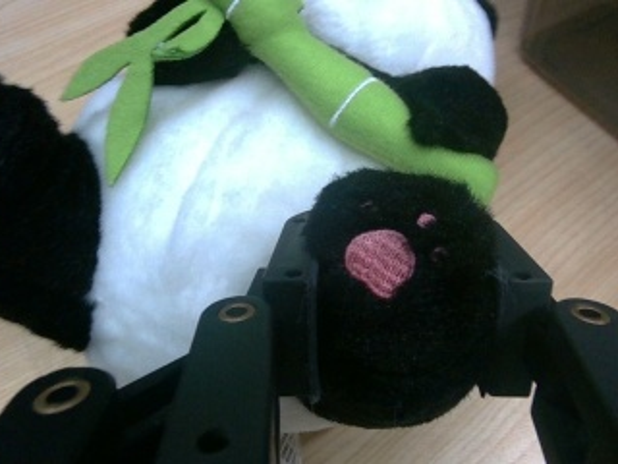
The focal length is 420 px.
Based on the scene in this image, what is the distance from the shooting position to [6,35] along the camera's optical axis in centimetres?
32.9

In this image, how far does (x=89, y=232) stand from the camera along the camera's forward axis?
0.381ft

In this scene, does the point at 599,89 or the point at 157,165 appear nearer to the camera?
the point at 157,165

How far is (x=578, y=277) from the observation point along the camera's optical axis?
0.590 ft

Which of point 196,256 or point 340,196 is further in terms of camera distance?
point 196,256

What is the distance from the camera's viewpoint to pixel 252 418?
1.94 inches

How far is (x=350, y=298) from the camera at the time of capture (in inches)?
2.76

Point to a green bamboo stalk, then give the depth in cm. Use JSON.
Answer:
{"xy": [327, 72], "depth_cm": 10.8}

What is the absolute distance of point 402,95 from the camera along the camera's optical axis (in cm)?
10.6

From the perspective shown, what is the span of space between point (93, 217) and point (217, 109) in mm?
44

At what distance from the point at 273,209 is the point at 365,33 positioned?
0.232 ft

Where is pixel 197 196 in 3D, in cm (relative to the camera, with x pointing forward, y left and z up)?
(11.1, 2.8, 0.9)

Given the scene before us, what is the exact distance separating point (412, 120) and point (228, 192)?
0.050 m

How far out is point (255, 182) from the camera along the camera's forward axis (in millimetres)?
111

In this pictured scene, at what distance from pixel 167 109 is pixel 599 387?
0.386ft

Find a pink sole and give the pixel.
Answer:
(381, 260)

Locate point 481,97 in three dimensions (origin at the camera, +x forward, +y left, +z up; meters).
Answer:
(0.110, -0.047, 0.036)

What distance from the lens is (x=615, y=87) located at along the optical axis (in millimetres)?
226

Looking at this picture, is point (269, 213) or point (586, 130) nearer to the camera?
point (269, 213)
